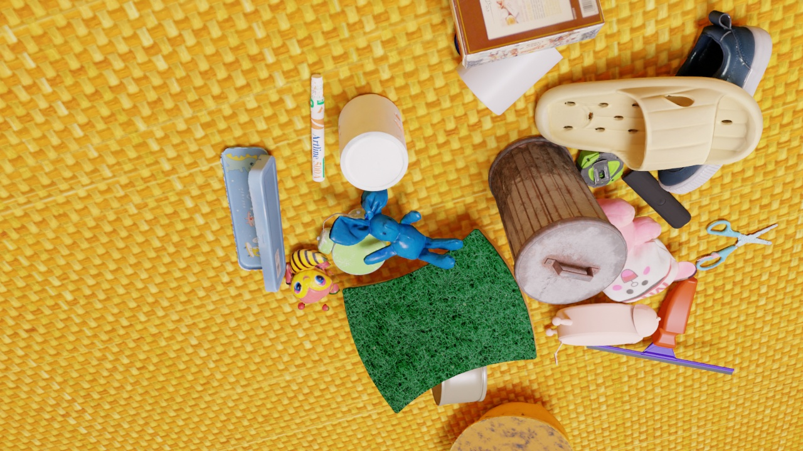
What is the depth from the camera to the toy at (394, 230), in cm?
78.3
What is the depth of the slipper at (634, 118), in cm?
69.2
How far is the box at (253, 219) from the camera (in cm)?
79.1
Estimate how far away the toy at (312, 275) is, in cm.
86.7
